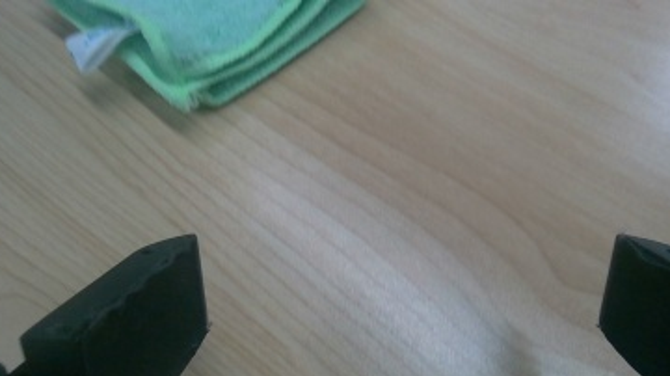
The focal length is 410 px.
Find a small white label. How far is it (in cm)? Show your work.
Pixel: (92, 45)
Edge pixels: (73, 57), (135, 26)
Apparent span = √((135 − 73)² + (57 − 26)²) = 69 px
Physical span ≈ 2.8 cm
Distance = focal length × physical span ÷ apparent span = 410 × 2.8 ÷ 69 = 16.6 cm
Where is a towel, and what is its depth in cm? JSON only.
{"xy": [203, 47], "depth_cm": 16.8}
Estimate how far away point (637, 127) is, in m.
0.166
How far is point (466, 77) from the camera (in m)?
0.182
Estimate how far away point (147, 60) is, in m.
0.163
